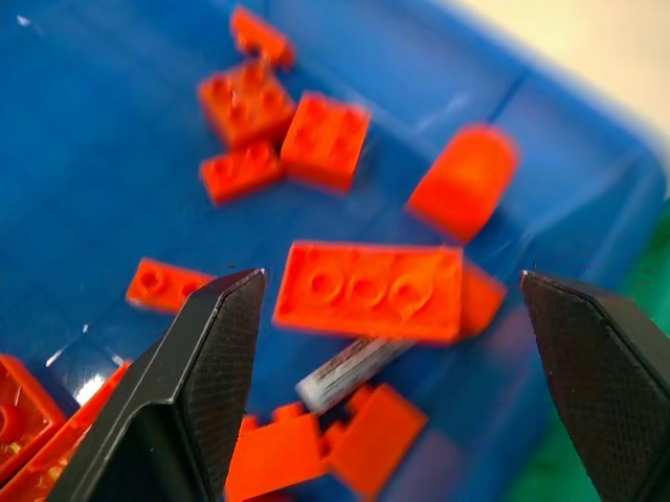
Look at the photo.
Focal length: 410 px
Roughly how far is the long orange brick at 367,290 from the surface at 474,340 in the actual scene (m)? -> ~0.05 meters
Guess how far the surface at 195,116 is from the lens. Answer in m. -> ~0.20 meters
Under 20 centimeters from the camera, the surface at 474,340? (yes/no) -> yes
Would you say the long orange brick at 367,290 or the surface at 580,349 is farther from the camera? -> the long orange brick at 367,290
